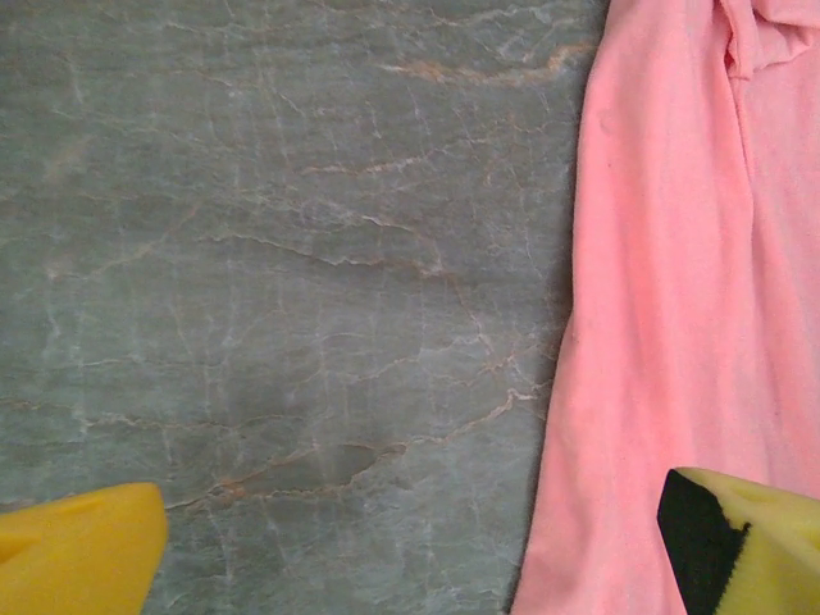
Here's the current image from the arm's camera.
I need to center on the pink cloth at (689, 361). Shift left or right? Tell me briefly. Right.
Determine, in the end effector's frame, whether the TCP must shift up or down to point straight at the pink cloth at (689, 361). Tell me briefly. Move down.
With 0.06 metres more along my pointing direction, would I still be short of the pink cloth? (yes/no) Yes
